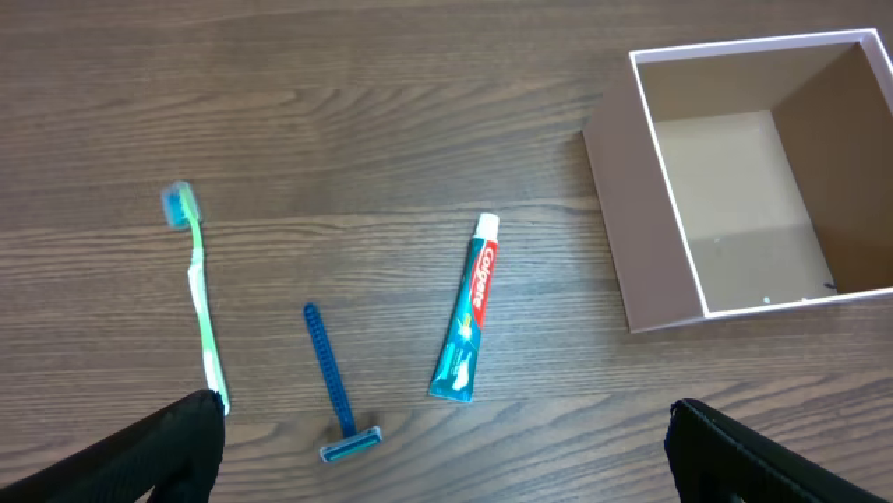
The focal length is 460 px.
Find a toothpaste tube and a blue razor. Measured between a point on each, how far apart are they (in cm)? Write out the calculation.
Toothpaste tube: at (454, 376), depth ≈ 33.8 cm
Blue razor: at (360, 440), depth ≈ 32.0 cm
Difference in the image plane ≈ 7.8 cm
Depth difference = 33.8 - 32.0 = 1.8 cm
Total distance = √(difference in the image plane² + depth difference²) = √(7.8² + 1.8²) = 8.0 cm
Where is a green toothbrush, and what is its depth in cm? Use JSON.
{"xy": [177, 196], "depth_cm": 36.6}
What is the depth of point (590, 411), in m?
0.346
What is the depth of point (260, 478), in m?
0.324
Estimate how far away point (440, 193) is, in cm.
38.9
